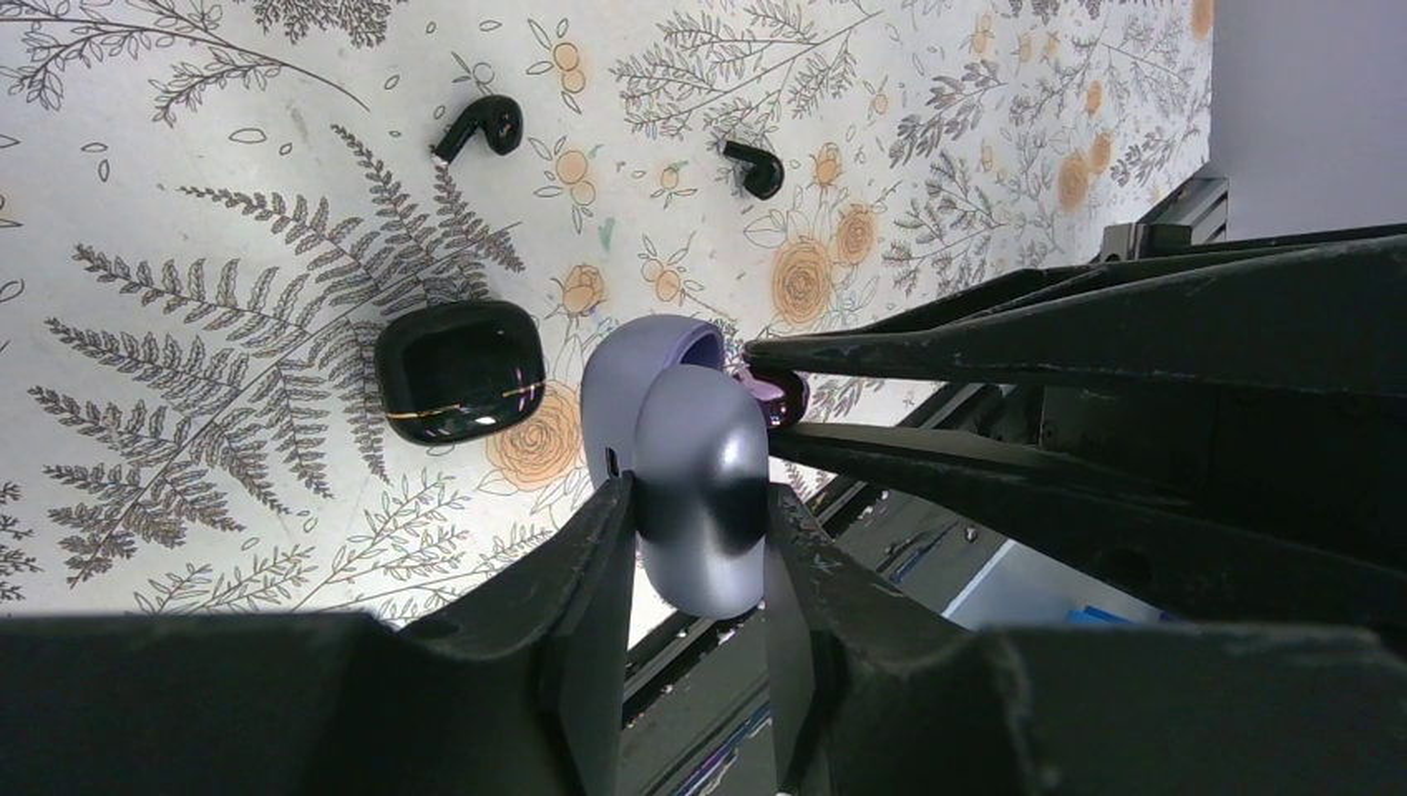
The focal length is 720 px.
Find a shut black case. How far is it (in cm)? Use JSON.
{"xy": [460, 370], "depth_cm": 22.4}
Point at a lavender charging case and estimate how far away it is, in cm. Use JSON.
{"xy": [689, 438], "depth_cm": 13.3}
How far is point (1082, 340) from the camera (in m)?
0.121
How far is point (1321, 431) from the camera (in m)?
0.112
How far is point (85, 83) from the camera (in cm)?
17.4
